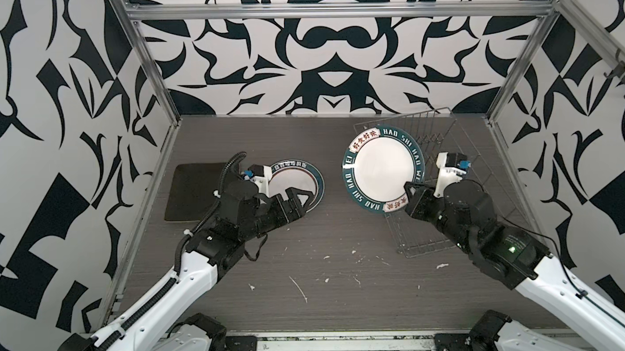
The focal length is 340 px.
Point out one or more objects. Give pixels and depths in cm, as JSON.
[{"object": "dark square plate", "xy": [182, 176], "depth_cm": 104.9}]
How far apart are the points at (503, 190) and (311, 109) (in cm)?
69.7
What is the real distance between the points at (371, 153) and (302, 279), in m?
0.373
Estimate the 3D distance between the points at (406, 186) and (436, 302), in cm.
33.0
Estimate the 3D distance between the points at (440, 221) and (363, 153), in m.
0.253
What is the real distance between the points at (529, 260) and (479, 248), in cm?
6.8
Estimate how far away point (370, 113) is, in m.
1.293
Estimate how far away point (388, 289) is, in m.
0.854
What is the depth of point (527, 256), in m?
0.500
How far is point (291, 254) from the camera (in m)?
0.910
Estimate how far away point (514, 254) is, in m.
0.501
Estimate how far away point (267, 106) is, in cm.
126.1
